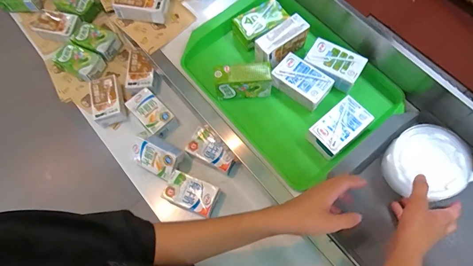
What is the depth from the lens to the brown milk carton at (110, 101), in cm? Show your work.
Opposite edges: (101, 77), (112, 125)
Real span across the line of sight ≈ 11.6 cm
Apparent span = sqrt((112 - 101)^2 + (125 - 77)^2) = 49 px
Focal length ≈ 320 px
Distance from the camera = focal length * real span / apparent span = 320 * 11.6 / 49 = 75.8 cm
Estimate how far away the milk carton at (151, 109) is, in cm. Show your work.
Opposite edges: (136, 93), (170, 132)
Real span across the line of sight ≈ 12.1 cm
Apparent span = sqrt((170 - 136)^2 + (132 - 93)^2) = 52 px
Distance from the camera = focal length * real span / apparent span = 320 * 12.1 / 52 = 74.5 cm
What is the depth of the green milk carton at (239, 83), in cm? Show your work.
Opposite edges: (215, 83), (272, 78)
Real span across the line of sight ≈ 11.1 cm
Apparent span = sqrt((272 - 215)^2 + (83 - 78)^2) = 57 px
Distance from the camera = focal length * real span / apparent span = 320 * 11.1 / 57 = 62.3 cm
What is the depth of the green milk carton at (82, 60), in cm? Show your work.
Opposite edges: (57, 50), (101, 73)
Real span across the line of sight ≈ 12.5 cm
Apparent span = sqrt((101 - 57)^2 + (73 - 50)^2) = 50 px
Distance from the camera = focal length * real span / apparent span = 320 * 12.5 / 50 = 80.0 cm
